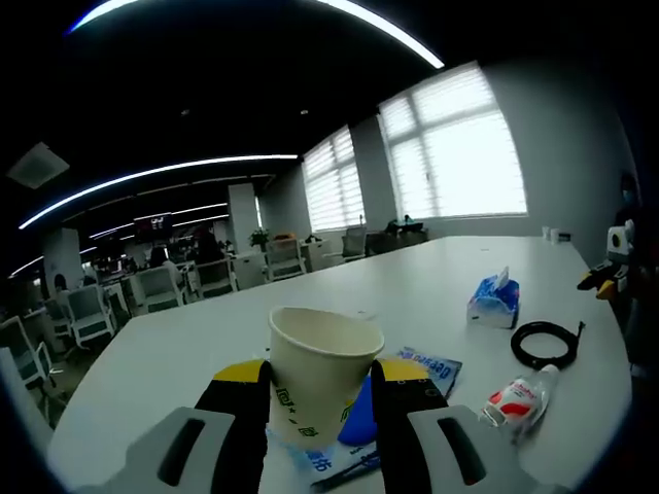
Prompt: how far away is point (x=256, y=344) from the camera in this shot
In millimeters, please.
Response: Close to 413 millimeters.

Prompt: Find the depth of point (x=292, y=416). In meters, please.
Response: I'd say 0.10 meters.

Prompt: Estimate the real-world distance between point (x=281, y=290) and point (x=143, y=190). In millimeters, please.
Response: About 4751 millimeters.

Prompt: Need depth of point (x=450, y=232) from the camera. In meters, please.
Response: 2.15 meters, roughly.

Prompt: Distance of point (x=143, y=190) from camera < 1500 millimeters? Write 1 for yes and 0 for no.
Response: 0

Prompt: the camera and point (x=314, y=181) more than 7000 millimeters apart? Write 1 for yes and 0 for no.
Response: 0

